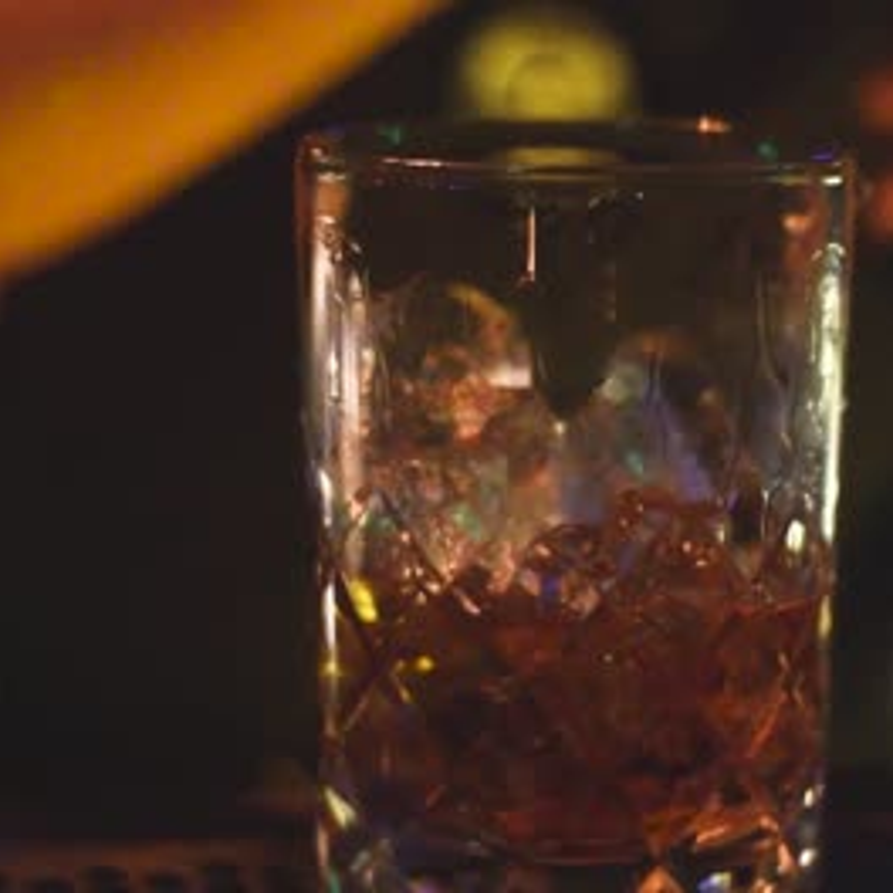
**What's the overall length of the glass rim at <563, 164> (millimeters)?**
approx. 92 millimetres

